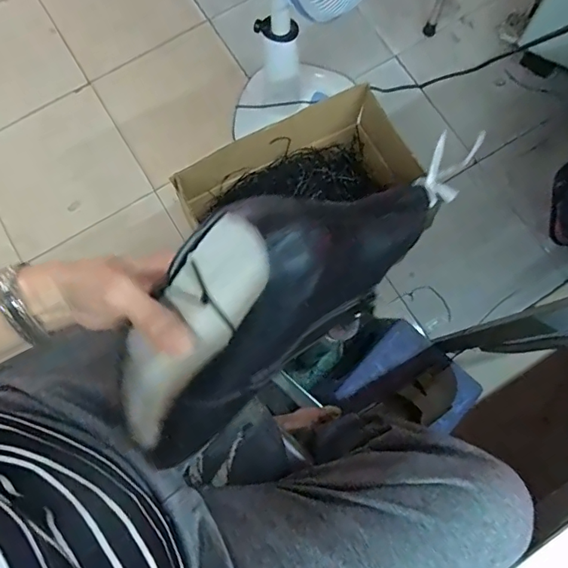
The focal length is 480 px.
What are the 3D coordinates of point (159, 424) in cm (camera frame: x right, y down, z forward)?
(-8.7, 9.8, 33.3)

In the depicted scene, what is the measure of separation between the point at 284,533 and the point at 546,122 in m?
1.381

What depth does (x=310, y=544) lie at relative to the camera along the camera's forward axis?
418mm

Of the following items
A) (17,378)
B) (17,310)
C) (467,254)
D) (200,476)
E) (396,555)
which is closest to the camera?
(17,310)

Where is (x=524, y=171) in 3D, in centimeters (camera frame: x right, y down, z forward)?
(68.8, -32.0, 136.6)

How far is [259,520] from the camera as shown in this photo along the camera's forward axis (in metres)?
0.448

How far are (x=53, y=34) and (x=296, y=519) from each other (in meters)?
1.624

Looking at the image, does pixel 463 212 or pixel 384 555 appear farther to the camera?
pixel 463 212

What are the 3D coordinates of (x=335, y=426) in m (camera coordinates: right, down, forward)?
(0.063, 0.174, 0.584)

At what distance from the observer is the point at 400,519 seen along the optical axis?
1.325 ft

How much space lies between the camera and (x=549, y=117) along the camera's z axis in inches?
53.79

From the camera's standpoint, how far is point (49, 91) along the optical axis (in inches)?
56.19

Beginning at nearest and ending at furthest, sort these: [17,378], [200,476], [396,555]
[396,555], [17,378], [200,476]

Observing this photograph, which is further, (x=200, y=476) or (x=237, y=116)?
(x=237, y=116)

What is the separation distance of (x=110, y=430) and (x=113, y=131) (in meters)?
1.197

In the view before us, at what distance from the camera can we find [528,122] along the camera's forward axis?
4.519 ft

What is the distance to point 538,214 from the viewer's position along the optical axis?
4.413ft

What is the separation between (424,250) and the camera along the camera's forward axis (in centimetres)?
124.3

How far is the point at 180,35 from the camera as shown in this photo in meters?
1.449

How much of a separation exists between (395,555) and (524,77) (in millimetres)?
1416

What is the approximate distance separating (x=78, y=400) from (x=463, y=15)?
5.269ft

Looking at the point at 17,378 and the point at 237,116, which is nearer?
the point at 17,378

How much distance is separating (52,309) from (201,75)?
1.286 meters
